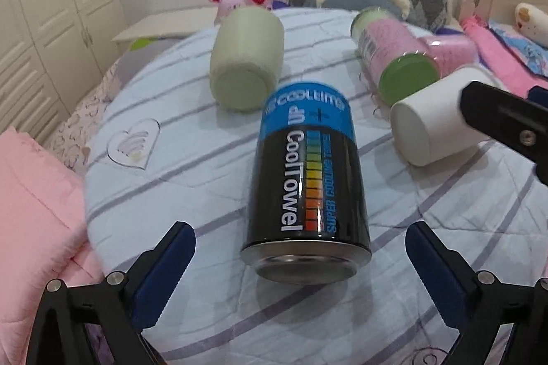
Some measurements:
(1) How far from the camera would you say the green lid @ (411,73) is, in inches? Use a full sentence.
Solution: In this image, the depth of the green lid @ (411,73) is roughly 8.3 inches.
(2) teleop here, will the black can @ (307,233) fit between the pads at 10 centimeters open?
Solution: yes
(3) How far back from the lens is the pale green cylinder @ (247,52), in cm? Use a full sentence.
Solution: The pale green cylinder @ (247,52) is at a depth of 20.8 centimeters.
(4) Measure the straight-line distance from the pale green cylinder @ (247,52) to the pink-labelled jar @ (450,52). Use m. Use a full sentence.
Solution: The vector from the pale green cylinder @ (247,52) to the pink-labelled jar @ (450,52) has a length of 0.223 meters.
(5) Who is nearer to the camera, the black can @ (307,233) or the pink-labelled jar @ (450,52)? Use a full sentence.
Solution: Of the black can @ (307,233) and the pink-labelled jar @ (450,52), the lower depth value goes to the black can.
